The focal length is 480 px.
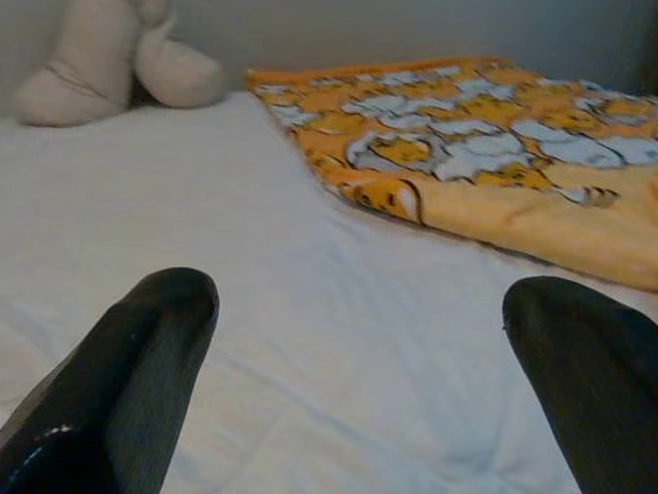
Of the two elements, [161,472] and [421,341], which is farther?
[421,341]

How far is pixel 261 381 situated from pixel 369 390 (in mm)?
87

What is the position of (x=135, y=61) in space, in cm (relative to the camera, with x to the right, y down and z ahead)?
(-44.8, -43.1, 108.7)

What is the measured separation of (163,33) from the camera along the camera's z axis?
42.86 inches

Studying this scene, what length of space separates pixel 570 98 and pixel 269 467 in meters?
1.019

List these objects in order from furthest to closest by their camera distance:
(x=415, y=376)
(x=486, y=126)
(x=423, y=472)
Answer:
(x=486, y=126), (x=415, y=376), (x=423, y=472)

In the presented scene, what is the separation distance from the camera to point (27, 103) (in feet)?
3.261

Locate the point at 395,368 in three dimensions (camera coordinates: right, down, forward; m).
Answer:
(0.054, 0.100, 0.387)

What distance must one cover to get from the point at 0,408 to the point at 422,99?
986 mm

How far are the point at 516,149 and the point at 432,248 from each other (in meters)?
0.349

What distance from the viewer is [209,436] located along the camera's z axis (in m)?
0.338

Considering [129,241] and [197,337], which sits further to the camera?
[129,241]

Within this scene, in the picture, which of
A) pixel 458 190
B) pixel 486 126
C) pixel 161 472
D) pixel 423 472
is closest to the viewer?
pixel 161 472

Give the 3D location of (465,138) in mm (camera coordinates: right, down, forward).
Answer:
(242, -193, 838)

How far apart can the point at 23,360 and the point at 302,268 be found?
0.272 meters

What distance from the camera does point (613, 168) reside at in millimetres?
700

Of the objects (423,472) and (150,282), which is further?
(423,472)

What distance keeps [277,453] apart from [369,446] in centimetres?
6.4

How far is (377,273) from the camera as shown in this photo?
50.3 centimetres

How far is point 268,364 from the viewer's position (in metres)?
0.398

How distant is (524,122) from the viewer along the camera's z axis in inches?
35.42

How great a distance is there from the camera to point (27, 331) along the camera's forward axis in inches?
17.36

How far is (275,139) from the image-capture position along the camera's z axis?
889 millimetres
